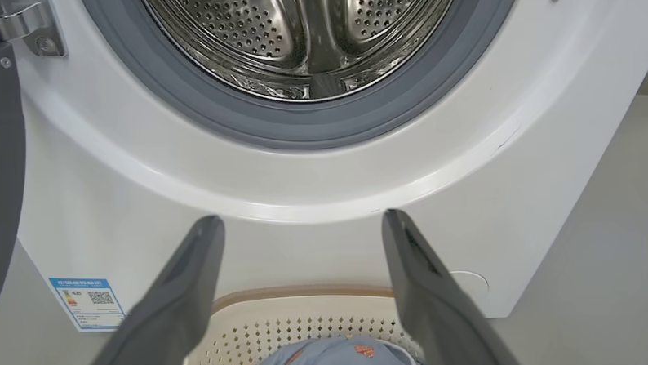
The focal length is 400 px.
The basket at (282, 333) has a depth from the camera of 47.0cm.
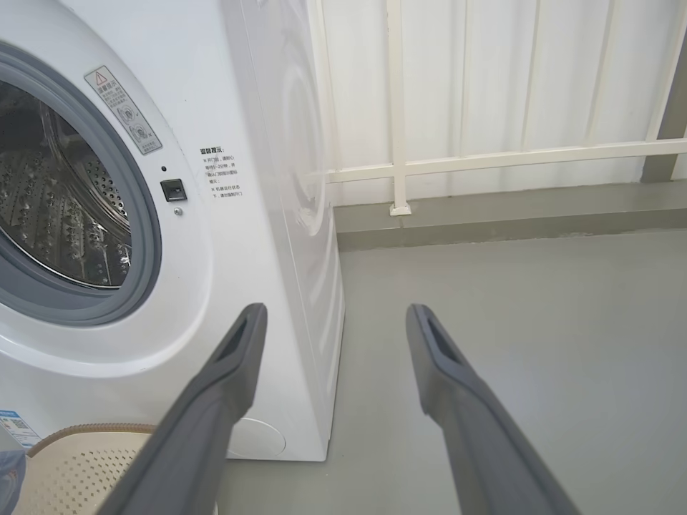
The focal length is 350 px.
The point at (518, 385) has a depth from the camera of 63.5cm.
